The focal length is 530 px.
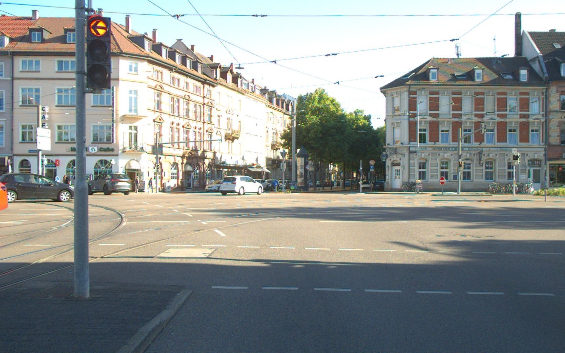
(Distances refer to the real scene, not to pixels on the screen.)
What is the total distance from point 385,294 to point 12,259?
633cm

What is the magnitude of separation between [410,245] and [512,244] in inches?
96.6

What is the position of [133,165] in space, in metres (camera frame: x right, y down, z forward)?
(-16.23, -1.12, 57.69)

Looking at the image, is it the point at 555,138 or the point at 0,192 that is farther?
the point at 555,138

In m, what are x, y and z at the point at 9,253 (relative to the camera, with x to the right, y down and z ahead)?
(-4.90, 1.32, 9.60)

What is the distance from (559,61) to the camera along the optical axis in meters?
57.7

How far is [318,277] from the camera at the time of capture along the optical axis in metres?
7.81

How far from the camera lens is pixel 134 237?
12.1 m

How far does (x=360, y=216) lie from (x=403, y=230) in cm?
450

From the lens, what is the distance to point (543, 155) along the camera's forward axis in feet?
188

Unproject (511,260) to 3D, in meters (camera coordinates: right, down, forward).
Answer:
(4.23, 1.48, 9.60)

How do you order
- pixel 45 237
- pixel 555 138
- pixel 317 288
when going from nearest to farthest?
1. pixel 317 288
2. pixel 45 237
3. pixel 555 138

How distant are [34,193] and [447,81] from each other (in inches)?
1742

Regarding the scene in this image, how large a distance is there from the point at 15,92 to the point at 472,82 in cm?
4979

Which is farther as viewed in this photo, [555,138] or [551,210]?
[555,138]

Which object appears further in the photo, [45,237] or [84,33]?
[45,237]

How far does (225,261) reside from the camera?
8.86 m

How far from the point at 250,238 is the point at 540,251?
6.26m

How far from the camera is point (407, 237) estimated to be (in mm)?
12751

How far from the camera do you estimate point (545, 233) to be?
14.0 meters

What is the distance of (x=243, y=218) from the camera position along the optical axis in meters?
17.4

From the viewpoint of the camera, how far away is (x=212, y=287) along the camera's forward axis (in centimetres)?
701

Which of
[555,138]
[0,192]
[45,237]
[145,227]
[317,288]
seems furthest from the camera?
[555,138]
